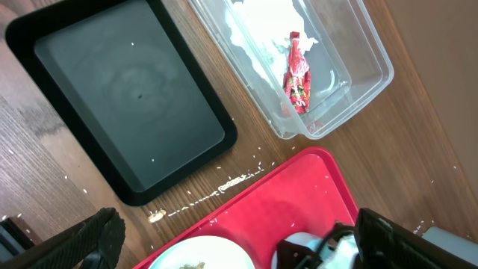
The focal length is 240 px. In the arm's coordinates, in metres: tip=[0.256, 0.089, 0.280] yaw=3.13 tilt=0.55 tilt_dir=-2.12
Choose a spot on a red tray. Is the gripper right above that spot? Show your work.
Red tray: at (296, 202)
Going straight down, the gripper lands at: (181, 157)
Offset right in the image ≈ 0.203 m
Offset up in the image ≈ -0.083 m
Image right, in the arm's axes = (cos(yaw), sin(yaw)) = (cos(3.13), sin(3.13)) = (-1.000, 0.012)
Image up, in the arm's axes = (-sin(yaw), cos(yaw)) = (-0.012, -1.000)
Move = offset right × image right + offset up × image up = 0.203 × (-1.000, 0.012) + (-0.083) × (-0.012, -1.000) = (-0.202, 0.085) m
Goal = tip + move = (0.256, 0.089) + (-0.202, 0.085) = (0.054, 0.174) m
Length of the move = √((-0.202)² + 0.085²) = 0.219 m
Lined up (within 0.02 m)? 0.219 ≥ 0.02, so no
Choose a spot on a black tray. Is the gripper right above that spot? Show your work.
Black tray: at (101, 51)
Going straight down, the gripper lands at: (181, 157)
Offset right in the image ≈ -0.114 m
Offset up in the image ≈ 0.152 m
Image right, in the arm's axes = (cos(yaw), sin(yaw)) = (cos(3.13), sin(3.13)) = (-1.000, 0.012)
Image up, in the arm's axes = (-sin(yaw), cos(yaw)) = (-0.012, -1.000)
Move = offset right × image right + offset up × image up = -0.114 × (-1.000, 0.012) + 0.152 × (-0.012, -1.000) = (0.112, -0.153) m
Goal = tip + move = (0.256, 0.089) + (0.112, -0.153) = (0.368, -0.064) m
Length of the move = √(0.112² + (-0.153)²) = 0.190 m
Lined up (within 0.02 m)? 0.190 ≥ 0.02, so no
